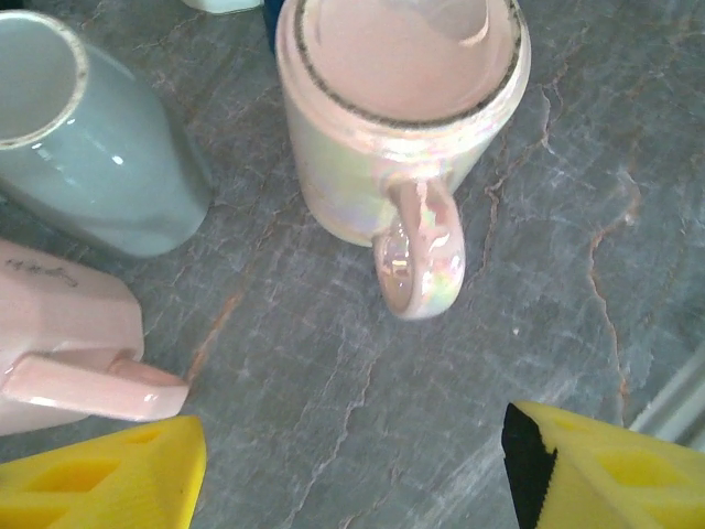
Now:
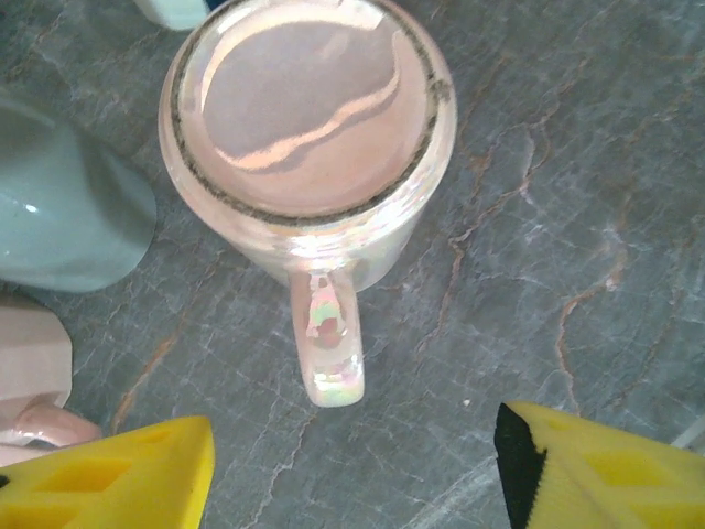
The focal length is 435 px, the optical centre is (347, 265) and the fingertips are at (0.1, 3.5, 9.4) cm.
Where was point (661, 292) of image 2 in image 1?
[673, 223]
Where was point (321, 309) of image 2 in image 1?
[427, 212]
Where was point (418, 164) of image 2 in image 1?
[511, 76]
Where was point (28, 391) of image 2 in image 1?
[114, 344]
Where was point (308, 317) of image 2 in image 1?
[419, 218]
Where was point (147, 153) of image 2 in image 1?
[197, 126]
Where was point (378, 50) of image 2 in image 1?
out of view
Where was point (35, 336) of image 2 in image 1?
[113, 292]
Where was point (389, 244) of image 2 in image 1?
[469, 162]
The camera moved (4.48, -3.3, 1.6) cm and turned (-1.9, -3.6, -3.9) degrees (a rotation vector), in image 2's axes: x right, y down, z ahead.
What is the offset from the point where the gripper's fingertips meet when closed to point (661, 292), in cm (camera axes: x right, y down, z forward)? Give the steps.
Match in image 1: (673, 223)
Lens distortion: small
Corrected for the turn = (673, 223) rotated by (1.9, 3.6, 3.9) degrees = (722, 230)
Parallax in y = 230 - 292 = -62 px
Pixels from centre = 230 - 265 = -35 px
Depth = (focal length × move down - pixels from centre × move ahead) / parallax = (435 × (-3.3) - (-35) × 1.6) / (-62) = (-1435.5 - (-56)) / (-62) = -1379.5 / (-62) = 22.2 cm
Right of the camera ≈ 16.2 cm
Down from the camera ≈ 1.4 cm
Offset = (right, down, depth) - fingertips = (16.2, 1.4, 22.2) - (0.1, 3.5, 9.4) = (16.1, -2.1, 12.8) cm
Between the fingers? no
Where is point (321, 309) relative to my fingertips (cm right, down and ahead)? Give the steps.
Match in image 1: (427, 212)
Lens distortion: small
Corrected for the turn = (427, 212) rotated by (1.9, 3.6, 3.9) degrees = (460, 203)
Parallax in x = 460 - 321 = 139 px
Pixels from centre = 460 - 347 = 113 px
Depth = (focal length × move right - pixels from centre × move ahead) / parallax = (435 × 4.48 - 113 × 1.6) / 139 = (1948.8 - 180.8) / 139 = 1768 / 139 = 12.7 cm
Right of the camera = (x - centre x) × depth / focal length = (321 - 347) × 12.7 / 435 = -0.8 cm
Down from the camera = (y - centre y) × depth / focal length = (309 - 265) × 12.7 / 435 = 1.3 cm
Offset = (right, down, depth) - fingertips = (-0.8, 1.3, 12.7) - (0.1, 3.5, 9.4) = (-0.9, -2.2, 3.3) cm
Between the fingers? no
